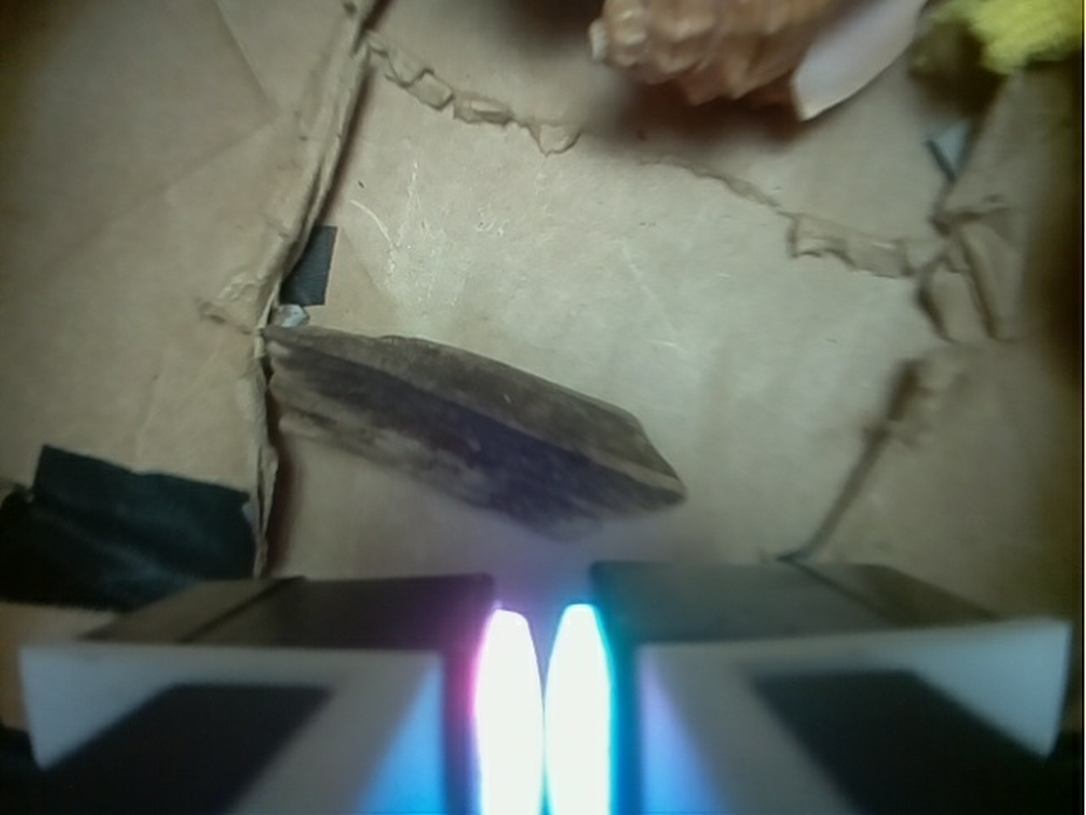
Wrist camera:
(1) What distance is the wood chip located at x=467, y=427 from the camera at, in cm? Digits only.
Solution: 9.3
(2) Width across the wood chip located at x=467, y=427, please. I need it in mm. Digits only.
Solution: 25
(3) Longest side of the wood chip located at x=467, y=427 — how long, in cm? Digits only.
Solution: 7.4
